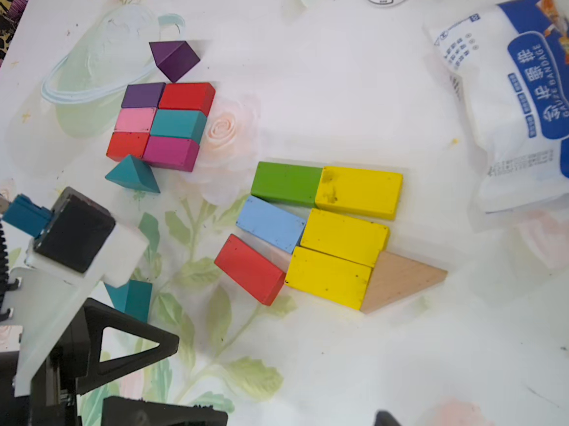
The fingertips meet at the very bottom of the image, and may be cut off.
Prompt: lateral offset of the purple triangle at [175, 57] from the gripper fingers? Reply in plain English.
Response: It's 9.6 centimetres left.

Prompt: remaining gripper advance to the purple triangle at [175, 57]? Reply in plain English.
Response: Roughly 34.4 centimetres ahead of the tips.

Prompt: How far do I shift left or right to line up with the teal triangle at [130, 175]? Reply in plain English.
Response: Roughly 13.7 centimetres left.

